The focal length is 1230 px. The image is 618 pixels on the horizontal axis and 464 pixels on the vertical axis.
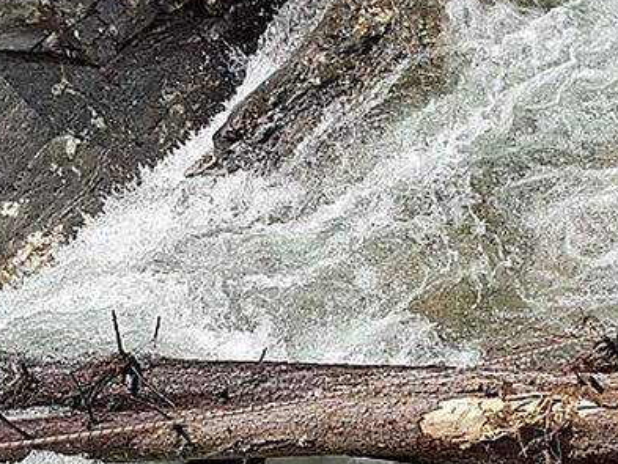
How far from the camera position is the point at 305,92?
27.8 feet

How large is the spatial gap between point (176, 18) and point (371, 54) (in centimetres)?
152

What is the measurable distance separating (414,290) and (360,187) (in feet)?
3.52

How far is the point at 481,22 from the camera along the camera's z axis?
8589 mm

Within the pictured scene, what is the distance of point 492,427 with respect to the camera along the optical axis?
4.94m

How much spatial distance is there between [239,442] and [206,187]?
337 cm

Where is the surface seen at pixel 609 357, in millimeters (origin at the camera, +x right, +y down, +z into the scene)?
(1355, 570, 5554)

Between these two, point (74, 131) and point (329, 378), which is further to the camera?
point (74, 131)

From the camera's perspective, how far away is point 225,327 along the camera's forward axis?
708 centimetres

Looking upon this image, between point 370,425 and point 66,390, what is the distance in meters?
1.53

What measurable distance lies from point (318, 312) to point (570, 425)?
7.62 feet

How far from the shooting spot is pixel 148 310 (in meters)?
7.45

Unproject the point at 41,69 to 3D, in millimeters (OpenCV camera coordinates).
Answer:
(-1914, -1154, 8873)

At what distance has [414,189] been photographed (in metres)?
7.66

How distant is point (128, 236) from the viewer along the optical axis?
8396 millimetres

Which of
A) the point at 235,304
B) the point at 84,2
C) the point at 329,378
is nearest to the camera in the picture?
the point at 329,378

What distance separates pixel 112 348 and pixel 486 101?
9.61 ft

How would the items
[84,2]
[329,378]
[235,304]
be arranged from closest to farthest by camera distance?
[329,378], [235,304], [84,2]

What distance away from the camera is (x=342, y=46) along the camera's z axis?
8.54m

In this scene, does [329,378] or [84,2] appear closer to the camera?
[329,378]

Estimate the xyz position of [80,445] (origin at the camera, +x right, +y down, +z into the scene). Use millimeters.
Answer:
(-1006, 944, 5387)

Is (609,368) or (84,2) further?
(84,2)

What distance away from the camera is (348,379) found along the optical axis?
540cm
